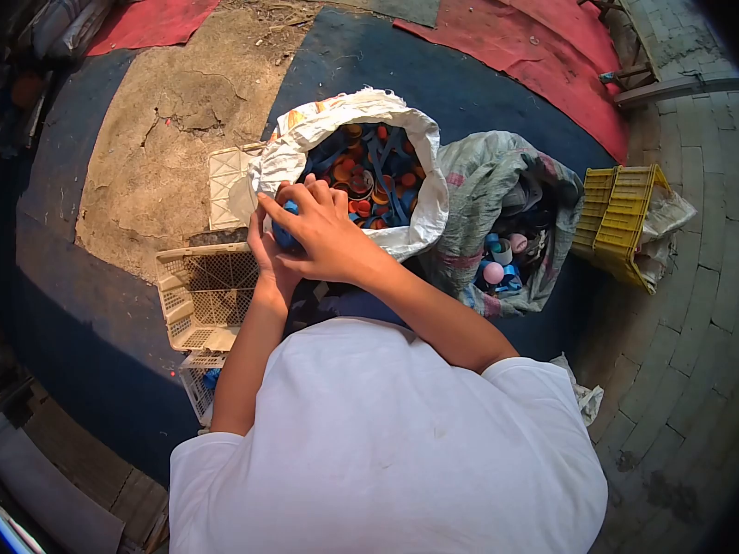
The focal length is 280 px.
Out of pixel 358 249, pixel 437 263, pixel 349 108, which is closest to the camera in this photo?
pixel 358 249

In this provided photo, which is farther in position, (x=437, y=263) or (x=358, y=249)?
(x=437, y=263)

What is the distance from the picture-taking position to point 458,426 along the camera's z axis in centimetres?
19.8

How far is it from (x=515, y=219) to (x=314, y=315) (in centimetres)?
67.7

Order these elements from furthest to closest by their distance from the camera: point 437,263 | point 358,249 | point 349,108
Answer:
point 437,263 > point 349,108 > point 358,249

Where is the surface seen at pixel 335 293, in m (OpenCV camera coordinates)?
(-0.069, 0.033, 0.577)

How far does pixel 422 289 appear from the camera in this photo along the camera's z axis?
342mm

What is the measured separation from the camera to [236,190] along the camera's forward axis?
1.542ft

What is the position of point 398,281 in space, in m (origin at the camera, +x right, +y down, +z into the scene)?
(0.034, 0.005, 0.337)

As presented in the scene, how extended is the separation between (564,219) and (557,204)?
0.054m

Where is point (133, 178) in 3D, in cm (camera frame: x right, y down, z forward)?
(-138.3, -59.1, 116.2)

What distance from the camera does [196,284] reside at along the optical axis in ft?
3.103

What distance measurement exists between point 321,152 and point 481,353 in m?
0.469

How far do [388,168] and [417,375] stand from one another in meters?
0.443

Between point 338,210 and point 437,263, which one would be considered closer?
point 338,210

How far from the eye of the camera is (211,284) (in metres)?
0.947

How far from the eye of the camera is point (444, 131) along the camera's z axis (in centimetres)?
133.3

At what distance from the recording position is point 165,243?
1284mm

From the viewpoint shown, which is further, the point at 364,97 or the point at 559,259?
the point at 559,259

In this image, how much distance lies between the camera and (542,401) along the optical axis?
0.241m

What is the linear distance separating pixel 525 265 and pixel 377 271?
0.721 metres

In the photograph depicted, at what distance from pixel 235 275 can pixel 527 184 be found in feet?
3.268

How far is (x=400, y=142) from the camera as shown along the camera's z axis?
1.719 ft
